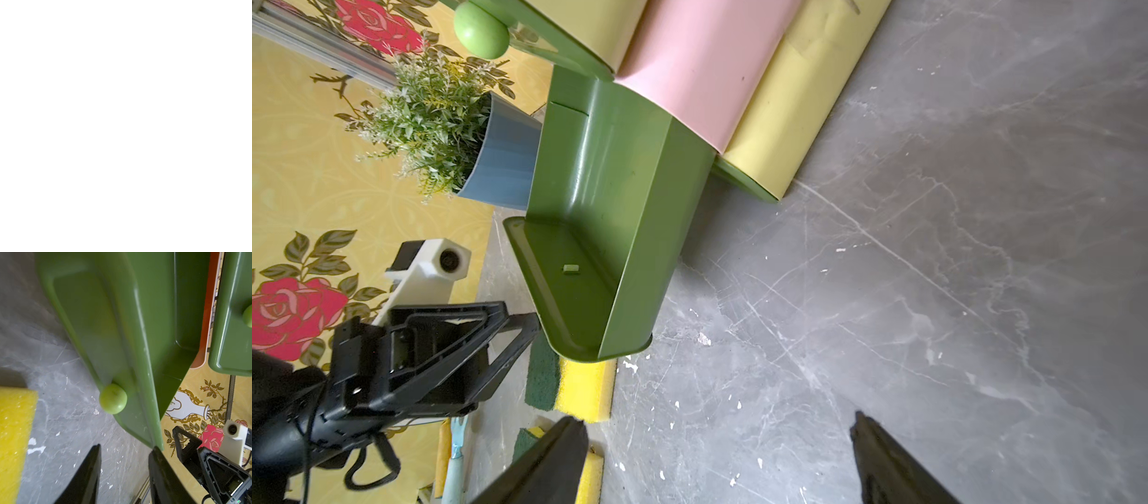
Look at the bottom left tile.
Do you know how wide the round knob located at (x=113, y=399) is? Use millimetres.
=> Roughly 23 millimetres.
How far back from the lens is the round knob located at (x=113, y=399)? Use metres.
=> Roughly 0.111 metres.
